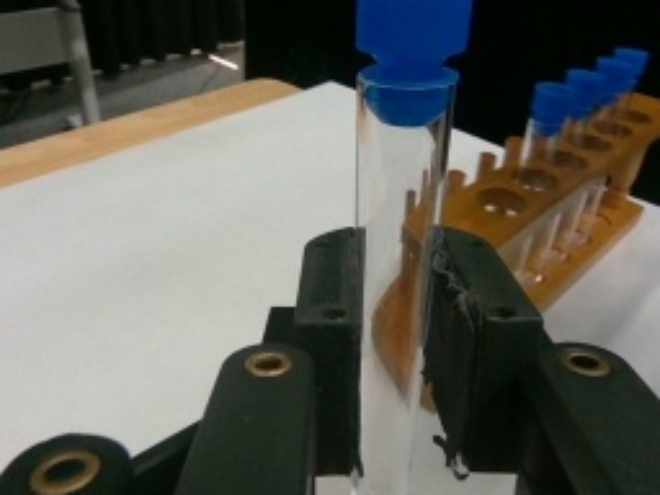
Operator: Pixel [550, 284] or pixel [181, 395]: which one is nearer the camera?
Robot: Pixel [181, 395]
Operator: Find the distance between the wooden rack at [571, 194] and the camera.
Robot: 9.8 inches
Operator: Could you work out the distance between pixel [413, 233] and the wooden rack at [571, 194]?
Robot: 7.9 inches
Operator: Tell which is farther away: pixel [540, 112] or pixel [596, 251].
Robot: Pixel [596, 251]
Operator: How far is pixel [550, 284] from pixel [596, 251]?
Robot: 2.2 inches
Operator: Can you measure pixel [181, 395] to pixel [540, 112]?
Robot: 7.8 inches
